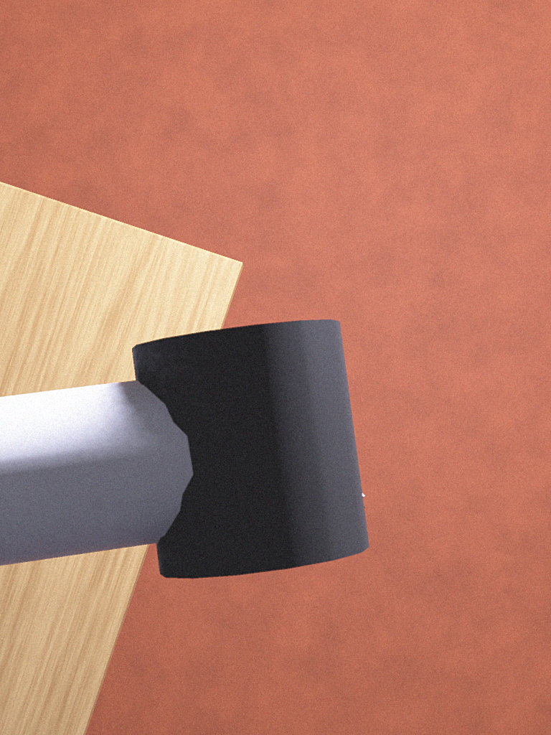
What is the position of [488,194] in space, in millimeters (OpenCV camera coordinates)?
(318, -259, 1958)

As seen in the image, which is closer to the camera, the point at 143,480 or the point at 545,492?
the point at 143,480

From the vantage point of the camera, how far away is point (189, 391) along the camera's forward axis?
1.370 feet

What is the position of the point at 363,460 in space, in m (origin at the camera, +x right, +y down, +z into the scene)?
(0.130, 0.138, 1.941)

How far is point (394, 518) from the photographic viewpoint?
6.357ft

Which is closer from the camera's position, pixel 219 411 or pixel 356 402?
pixel 219 411

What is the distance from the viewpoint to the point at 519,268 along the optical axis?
1.953 metres

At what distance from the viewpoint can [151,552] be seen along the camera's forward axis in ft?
6.354

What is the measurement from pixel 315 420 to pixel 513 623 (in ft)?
5.213

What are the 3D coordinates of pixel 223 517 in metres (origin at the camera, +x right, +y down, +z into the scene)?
(-0.016, 0.047, 0.413)

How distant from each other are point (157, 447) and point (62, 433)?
3.0 cm

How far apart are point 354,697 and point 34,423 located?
159.2 cm

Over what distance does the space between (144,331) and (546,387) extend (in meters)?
1.047

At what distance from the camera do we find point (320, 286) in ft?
6.406

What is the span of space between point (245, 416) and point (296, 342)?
0.029 m

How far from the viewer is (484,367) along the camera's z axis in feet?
6.387

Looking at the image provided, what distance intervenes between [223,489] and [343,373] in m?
0.061

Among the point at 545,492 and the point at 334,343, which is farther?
the point at 545,492

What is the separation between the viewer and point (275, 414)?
0.414 meters

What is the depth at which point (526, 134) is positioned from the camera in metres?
1.961

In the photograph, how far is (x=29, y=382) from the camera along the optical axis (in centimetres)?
102.9
